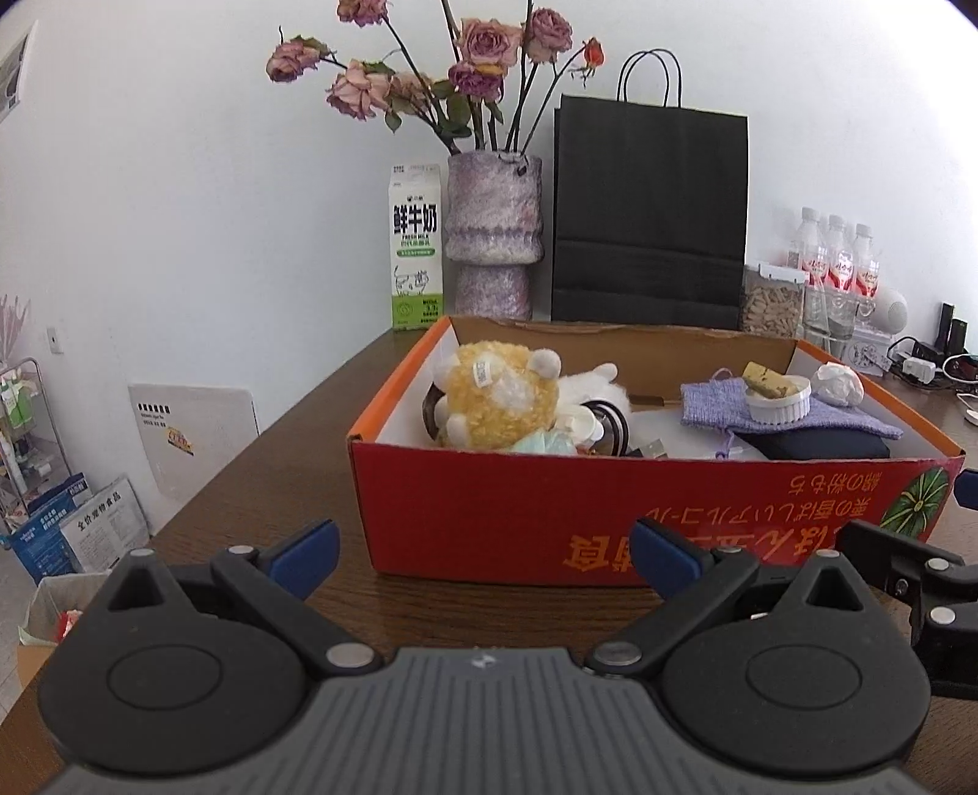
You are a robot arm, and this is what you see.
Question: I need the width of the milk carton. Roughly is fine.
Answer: About 3 inches.

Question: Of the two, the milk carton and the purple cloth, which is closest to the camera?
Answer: The purple cloth.

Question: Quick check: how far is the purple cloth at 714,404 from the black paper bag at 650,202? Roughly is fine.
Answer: Roughly 15 inches.

